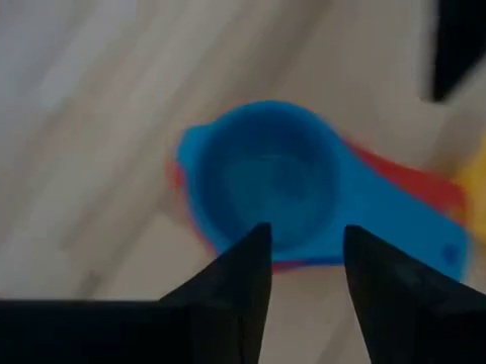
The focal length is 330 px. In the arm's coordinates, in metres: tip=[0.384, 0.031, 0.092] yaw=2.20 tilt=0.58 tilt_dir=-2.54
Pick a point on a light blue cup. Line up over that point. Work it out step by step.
Light blue cup: pixel (273, 171)
Going straight down, the gripper lands at: (305, 246)
Offset right in the image: about -0.014 m
Offset up in the image: about 0.039 m
Image right, in the arm's axes = (cos(yaw), sin(yaw)) = (cos(2.20), sin(2.20)) = (-0.589, 0.808)
Image up, in the arm's axes = (-sin(yaw), cos(yaw)) = (-0.808, -0.589)
Move = offset right * image right + offset up * image up = -0.014 * (-0.589, 0.808) + 0.039 * (-0.808, -0.589) = (-0.023, -0.034) m
New position = tip + move = (0.384, 0.031) + (-0.023, -0.034) = (0.361, -0.003) m
Length of the move = sqrt((-0.023)^2 + (-0.034)^2) = 0.041 m
Already lined up (within 0.02 m)? 0.041 >= 0.02, so no
